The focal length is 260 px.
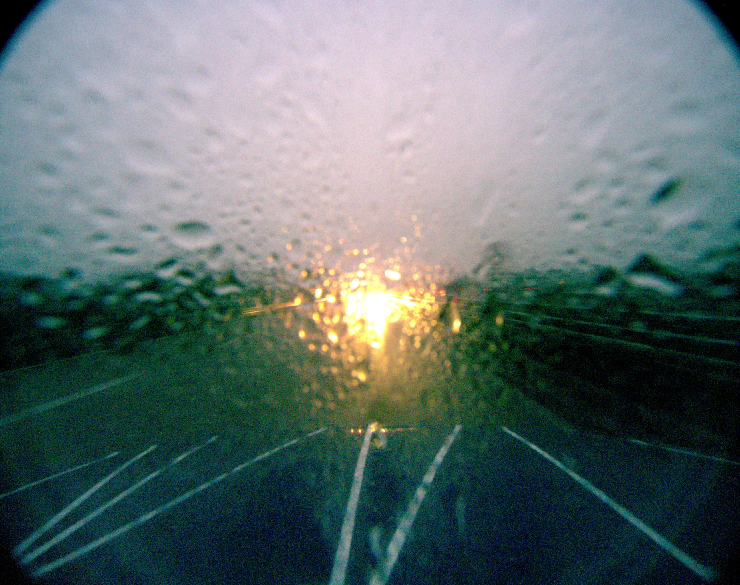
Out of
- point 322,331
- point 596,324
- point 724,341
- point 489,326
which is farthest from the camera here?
point 322,331

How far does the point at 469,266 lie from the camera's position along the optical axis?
26.5 feet

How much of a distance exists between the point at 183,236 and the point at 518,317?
2628 centimetres

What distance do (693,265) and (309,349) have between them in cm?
4793

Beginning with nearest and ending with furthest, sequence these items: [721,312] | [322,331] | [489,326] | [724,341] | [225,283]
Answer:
[724,341] < [489,326] < [322,331] < [721,312] < [225,283]

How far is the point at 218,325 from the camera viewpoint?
48.7 ft

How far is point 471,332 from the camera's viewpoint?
330 inches

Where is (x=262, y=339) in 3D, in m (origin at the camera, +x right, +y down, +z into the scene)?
(-4.05, 1.64, 9.63)

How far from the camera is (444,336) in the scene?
897cm

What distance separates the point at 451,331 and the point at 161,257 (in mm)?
24895

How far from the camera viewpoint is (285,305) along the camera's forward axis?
1015 inches

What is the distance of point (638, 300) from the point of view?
53.9 ft

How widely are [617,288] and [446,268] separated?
4435 centimetres

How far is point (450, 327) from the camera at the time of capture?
10.3 m

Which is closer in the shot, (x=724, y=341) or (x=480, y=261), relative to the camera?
(x=724, y=341)

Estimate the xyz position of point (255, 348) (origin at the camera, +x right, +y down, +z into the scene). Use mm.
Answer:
(-3695, 1670, 8277)

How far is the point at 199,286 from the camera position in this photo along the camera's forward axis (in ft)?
62.7

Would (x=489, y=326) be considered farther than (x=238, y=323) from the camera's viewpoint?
No

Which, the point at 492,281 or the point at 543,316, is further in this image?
the point at 492,281

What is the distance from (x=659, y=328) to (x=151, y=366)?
10.2 m

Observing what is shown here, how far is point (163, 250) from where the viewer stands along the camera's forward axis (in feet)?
73.5

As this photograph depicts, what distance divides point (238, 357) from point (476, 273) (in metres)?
7.34

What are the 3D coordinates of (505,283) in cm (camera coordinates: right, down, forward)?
(407, -37, 789)
